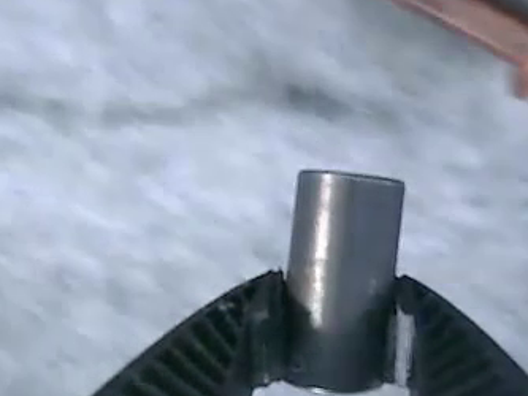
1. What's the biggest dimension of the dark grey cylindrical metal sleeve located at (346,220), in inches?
1.4 in
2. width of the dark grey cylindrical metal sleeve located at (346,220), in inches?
0.7 in
